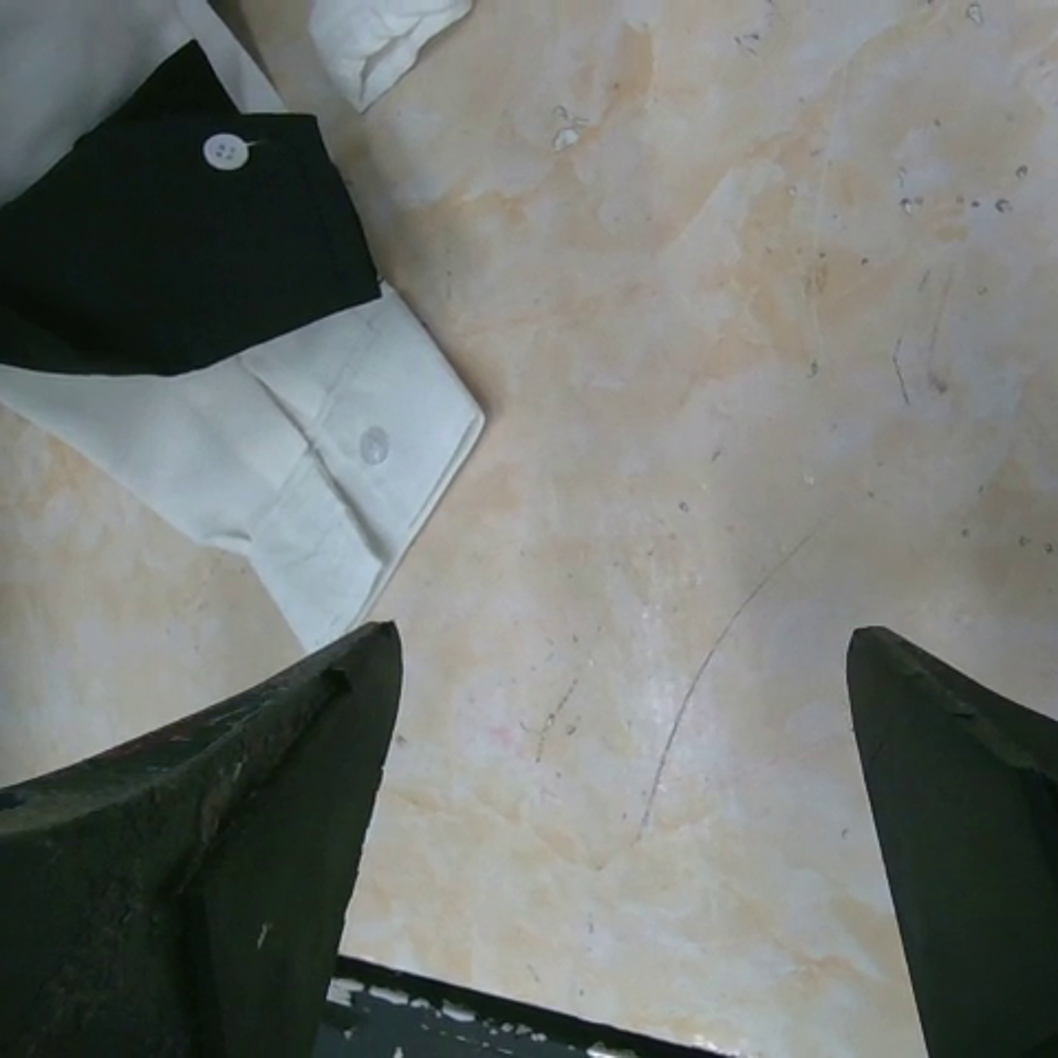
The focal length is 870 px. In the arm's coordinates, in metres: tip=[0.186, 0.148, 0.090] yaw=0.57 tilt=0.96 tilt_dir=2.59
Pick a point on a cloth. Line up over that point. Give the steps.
Cloth: pixel (371, 42)
Spot straight below the gripper: (802, 603)
Offset right in the picture ≈ -0.136 m
Offset up in the picture ≈ 0.168 m
Picture right, in the arm's axes = (cos(yaw), sin(yaw)) = (cos(0.57), sin(0.57)) = (0.842, 0.540)
Picture up, in the arm's axes = (-sin(yaw), cos(yaw)) = (-0.540, 0.842)
Move = offset right × picture right + offset up × picture up = -0.136 × (0.842, 0.540) + 0.168 × (-0.540, 0.842) = (-0.205, 0.068) m
Target = tip + move = (0.186, 0.148) + (-0.205, 0.068) = (-0.019, 0.216) m
Distance to move = √((-0.205)² + 0.068²) = 0.216 m
Lined up already (within 0.02 m)? 0.216 ≥ 0.02, so no
